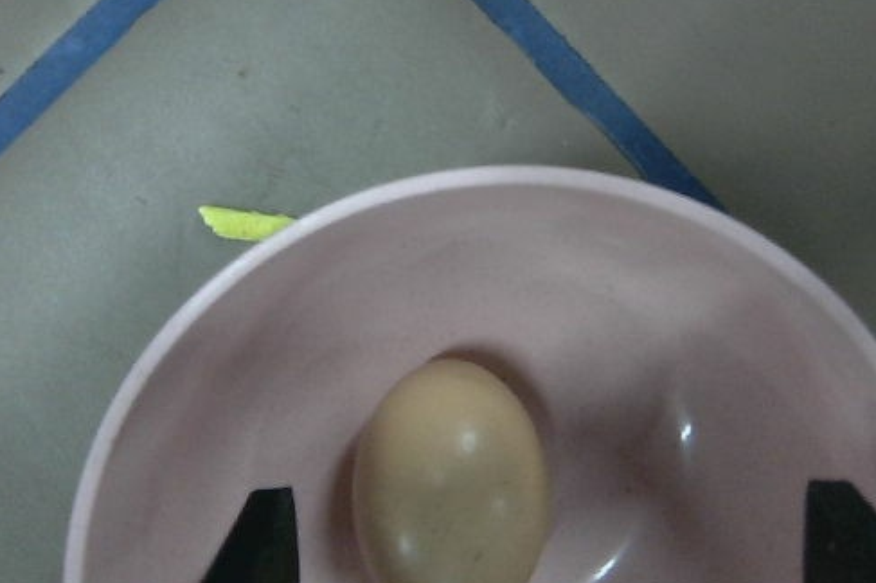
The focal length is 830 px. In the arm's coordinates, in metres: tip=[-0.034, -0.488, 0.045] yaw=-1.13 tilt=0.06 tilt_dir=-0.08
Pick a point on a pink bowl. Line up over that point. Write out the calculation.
Pink bowl: at (688, 367)
Spot straight below the gripper: (535, 472)
Gap right in the image ≈ 0.036 m
Gap up in the image ≈ 0.020 m
Image right, in the arm's axes = (cos(yaw), sin(yaw)) = (cos(-1.13), sin(-1.13)) = (0.427, -0.904)
Image up, in the arm's axes = (-sin(yaw), cos(yaw)) = (0.904, 0.427)
Move = gap right * image right + gap up * image up = 0.036 * (0.427, -0.904) + 0.020 * (0.904, 0.427) = (0.033, -0.024) m
Goal = tip + move = (-0.034, -0.488) + (0.033, -0.024) = (-0.001, -0.512) m
Distance to move = sqrt(0.033^2 + (-0.024)^2) = 0.041 m
Already lined up (within 0.02 m)? 0.041 >= 0.02, so no
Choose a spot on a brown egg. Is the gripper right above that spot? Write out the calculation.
Brown egg: at (452, 510)
Spot straight below the gripper: (535, 472)
Gap right in the image ≈ -0.017 m
Gap up in the image ≈ -0.006 m
Image right, in the arm's axes = (cos(yaw), sin(yaw)) = (cos(-1.13), sin(-1.13)) = (0.427, -0.904)
Image up, in the arm's axes = (-sin(yaw), cos(yaw)) = (0.904, 0.427)
Move = gap right * image right + gap up * image up = -0.017 * (0.427, -0.904) + (-0.006) * (0.904, 0.427) = (-0.013, 0.013) m
Goal = tip + move = (-0.034, -0.488) + (-0.013, 0.013) = (-0.047, -0.475) m
Distance to move = sqrt((-0.013)^2 + 0.013^2) = 0.018 m
Lined up (within 0.02 m)? 0.018 < 0.02, so yes
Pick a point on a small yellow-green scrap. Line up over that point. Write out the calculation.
Small yellow-green scrap: at (232, 224)
Spot straight below the gripper: (535, 472)
Gap right in the image ≈ -0.071 m
Gap up in the image ≈ 0.052 m
Image right, in the arm's axes = (cos(yaw), sin(yaw)) = (cos(-1.13), sin(-1.13)) = (0.427, -0.904)
Image up, in the arm's axes = (-sin(yaw), cos(yaw)) = (0.904, 0.427)
Move = gap right * image right + gap up * image up = -0.071 * (0.427, -0.904) + 0.052 * (0.904, 0.427) = (0.017, 0.086) m
Goal = tip + move = (-0.034, -0.488) + (0.017, 0.086) = (-0.017, -0.402) m
Distance to move = sqrt(0.017^2 + 0.086^2) = 0.088 m
Already lined up (within 0.02 m)? 0.088 >= 0.02, so no
